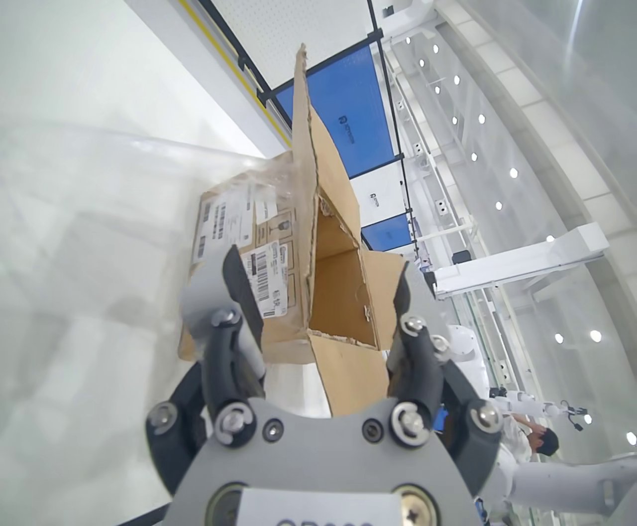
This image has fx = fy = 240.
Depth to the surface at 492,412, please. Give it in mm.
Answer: 68 mm
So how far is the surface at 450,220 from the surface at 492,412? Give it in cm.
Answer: 726 cm
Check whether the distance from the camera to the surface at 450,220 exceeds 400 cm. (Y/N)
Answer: Y
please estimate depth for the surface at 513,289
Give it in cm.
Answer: 596 cm
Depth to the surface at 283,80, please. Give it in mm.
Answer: 2102 mm
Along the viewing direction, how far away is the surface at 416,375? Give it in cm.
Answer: 7 cm
